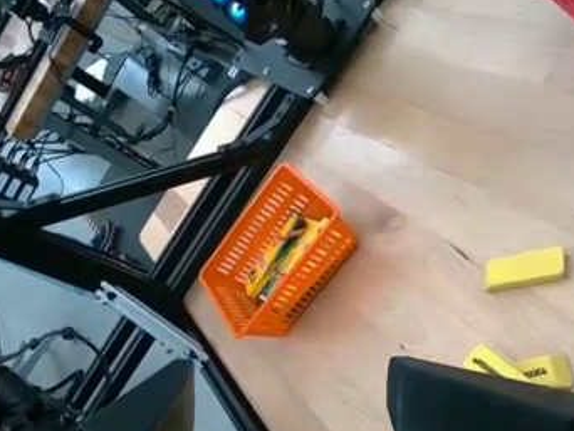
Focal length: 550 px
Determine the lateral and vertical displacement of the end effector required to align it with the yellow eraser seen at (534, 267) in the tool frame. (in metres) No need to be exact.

0.19 metres to the right; 0.06 metres down

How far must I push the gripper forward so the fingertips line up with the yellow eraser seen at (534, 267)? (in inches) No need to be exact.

11 inches

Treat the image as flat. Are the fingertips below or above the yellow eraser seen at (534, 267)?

below

